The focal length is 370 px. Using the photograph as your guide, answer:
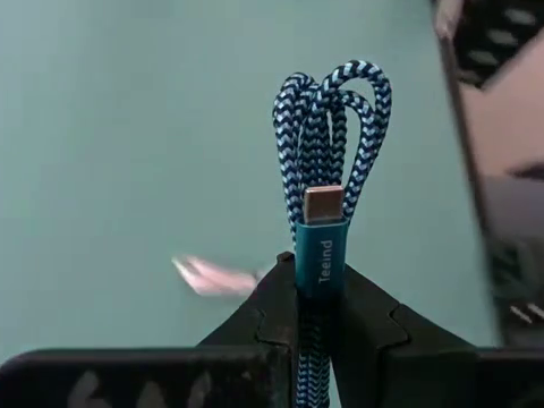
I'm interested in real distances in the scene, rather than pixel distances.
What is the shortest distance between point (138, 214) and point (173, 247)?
0.040m

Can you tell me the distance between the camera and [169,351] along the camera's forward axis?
0.115ft

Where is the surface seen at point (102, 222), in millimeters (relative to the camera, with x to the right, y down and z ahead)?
(-136, 15, 296)

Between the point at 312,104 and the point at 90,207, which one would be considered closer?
the point at 312,104

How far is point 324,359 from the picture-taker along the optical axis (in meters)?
0.087

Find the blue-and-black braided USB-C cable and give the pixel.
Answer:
(326, 170)

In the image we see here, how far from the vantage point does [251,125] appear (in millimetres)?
351

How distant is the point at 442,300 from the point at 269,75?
27.4 centimetres

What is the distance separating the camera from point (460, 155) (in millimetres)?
382

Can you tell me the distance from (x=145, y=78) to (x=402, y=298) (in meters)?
0.311

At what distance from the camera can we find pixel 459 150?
1.262 ft

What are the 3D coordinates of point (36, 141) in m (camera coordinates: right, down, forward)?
(-0.198, -0.053, 0.310)

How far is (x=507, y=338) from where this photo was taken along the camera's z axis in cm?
31.9

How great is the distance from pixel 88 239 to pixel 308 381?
25.3 centimetres

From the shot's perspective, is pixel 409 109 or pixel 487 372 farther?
pixel 409 109

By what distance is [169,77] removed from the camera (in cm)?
35.6

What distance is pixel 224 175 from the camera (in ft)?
1.076

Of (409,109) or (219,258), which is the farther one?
(409,109)
